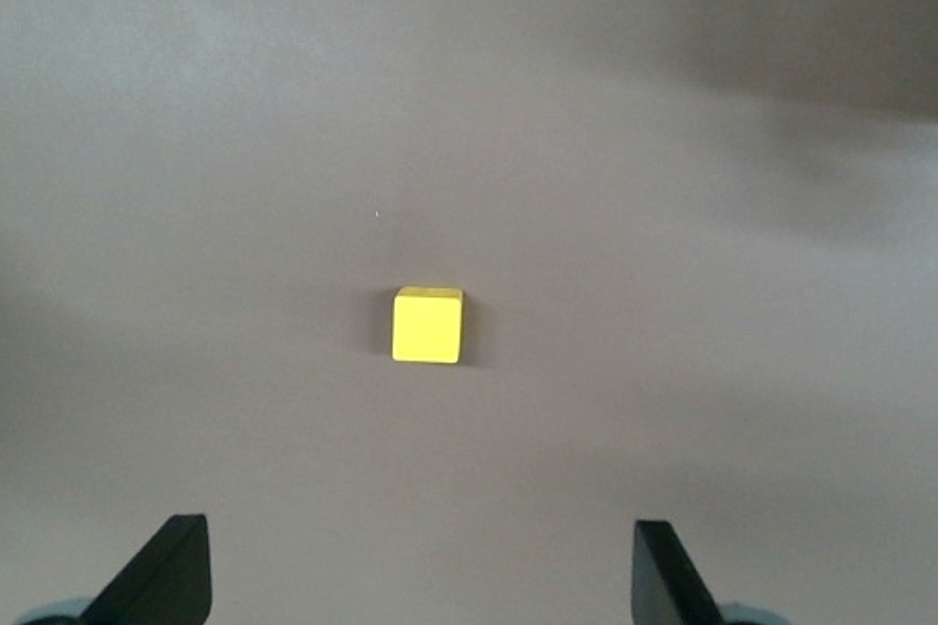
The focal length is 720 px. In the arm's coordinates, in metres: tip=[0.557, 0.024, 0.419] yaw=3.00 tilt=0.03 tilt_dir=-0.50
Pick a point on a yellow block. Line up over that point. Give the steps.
Yellow block: pixel (427, 315)
Where the gripper would land: (470, 294)
Error right in the picture ≈ -0.032 m
Error up in the picture ≈ -0.009 m
Picture right, in the arm's axes = (cos(yaw), sin(yaw)) = (cos(3.00), sin(3.00)) = (-0.990, 0.141)
Picture up, in the arm's axes = (-sin(yaw), cos(yaw)) = (-0.141, -0.990)
Move = error right × picture right + error up × picture up = -0.032 × (-0.990, 0.141) + (-0.009) × (-0.141, -0.990) = (0.033, 0.004) m
Target = tip + move = (0.557, 0.024) + (0.033, 0.004) = (0.590, 0.028) m
Length of the move = √(0.033² + 0.004²) = 0.033 m
Lined up already (within 0.02 m)? 0.033 ≥ 0.02, so no
